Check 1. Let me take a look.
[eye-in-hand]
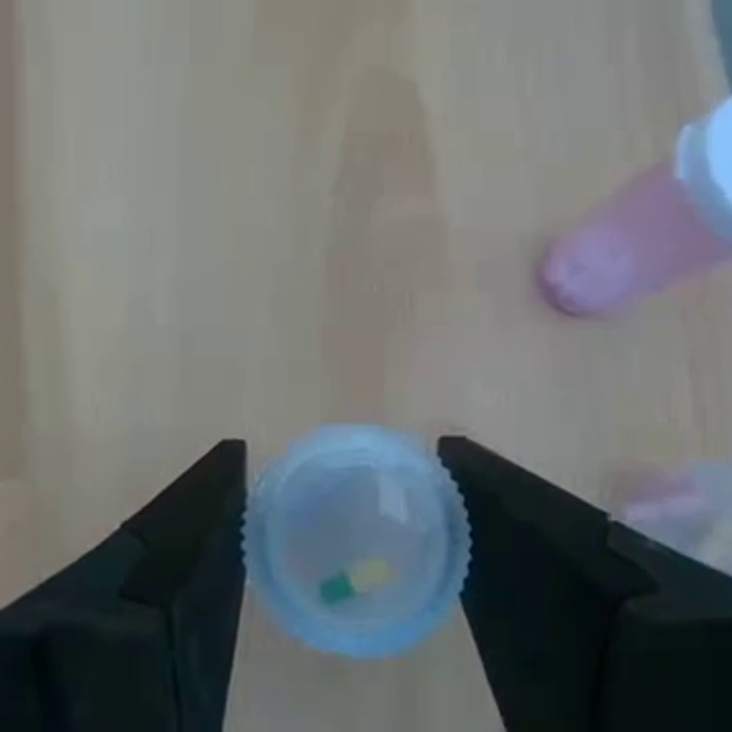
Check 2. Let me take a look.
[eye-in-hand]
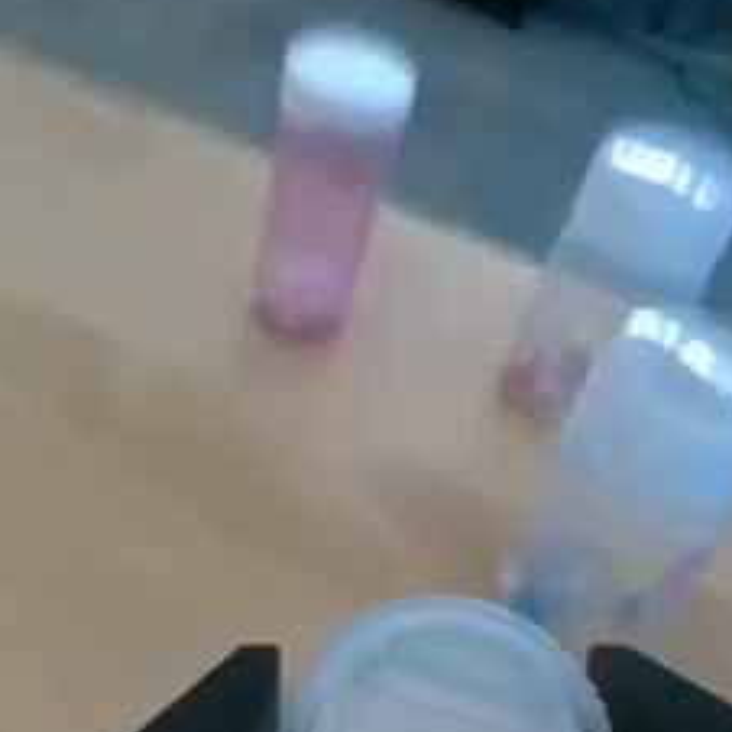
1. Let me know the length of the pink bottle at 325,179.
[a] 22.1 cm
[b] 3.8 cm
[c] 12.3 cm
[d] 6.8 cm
[d] 6.8 cm
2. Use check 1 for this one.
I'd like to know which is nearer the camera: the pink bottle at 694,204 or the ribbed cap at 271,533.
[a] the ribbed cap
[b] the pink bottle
[a] the ribbed cap
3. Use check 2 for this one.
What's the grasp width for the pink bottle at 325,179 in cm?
2.4 cm
